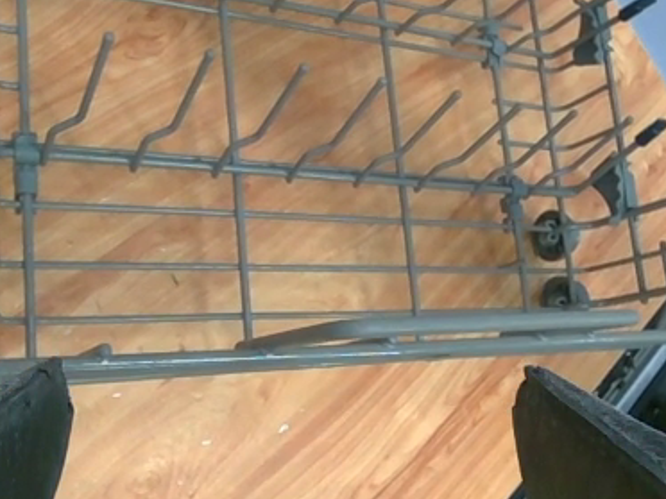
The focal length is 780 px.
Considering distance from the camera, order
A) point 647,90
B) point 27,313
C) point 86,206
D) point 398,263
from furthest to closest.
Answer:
point 647,90 → point 398,263 → point 86,206 → point 27,313

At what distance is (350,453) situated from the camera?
447 mm

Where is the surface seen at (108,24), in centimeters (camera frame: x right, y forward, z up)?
(-12.7, 43.6, 12.7)

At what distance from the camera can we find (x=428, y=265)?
51.1cm

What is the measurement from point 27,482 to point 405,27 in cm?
44.3

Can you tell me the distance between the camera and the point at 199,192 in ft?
1.441

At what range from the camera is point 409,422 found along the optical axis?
473mm

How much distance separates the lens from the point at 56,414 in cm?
13.7

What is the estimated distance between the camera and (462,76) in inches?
22.30

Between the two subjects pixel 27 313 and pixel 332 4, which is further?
pixel 332 4

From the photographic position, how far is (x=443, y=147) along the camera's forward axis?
1.775ft

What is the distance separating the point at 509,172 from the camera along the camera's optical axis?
522mm

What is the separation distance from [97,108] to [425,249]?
0.223 metres

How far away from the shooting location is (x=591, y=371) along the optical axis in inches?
22.22

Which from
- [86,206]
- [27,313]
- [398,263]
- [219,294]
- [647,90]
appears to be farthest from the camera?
[647,90]

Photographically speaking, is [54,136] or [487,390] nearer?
[54,136]

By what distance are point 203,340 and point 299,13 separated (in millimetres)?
227

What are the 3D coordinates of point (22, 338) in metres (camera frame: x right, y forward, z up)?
(-0.152, 0.370, -0.044)

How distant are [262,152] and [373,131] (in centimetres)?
8.5

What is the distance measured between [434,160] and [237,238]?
0.163 m

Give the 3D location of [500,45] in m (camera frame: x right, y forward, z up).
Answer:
(0.116, 0.551, 0.142)

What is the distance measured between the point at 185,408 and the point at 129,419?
0.030 m

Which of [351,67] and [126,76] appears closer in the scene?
[126,76]
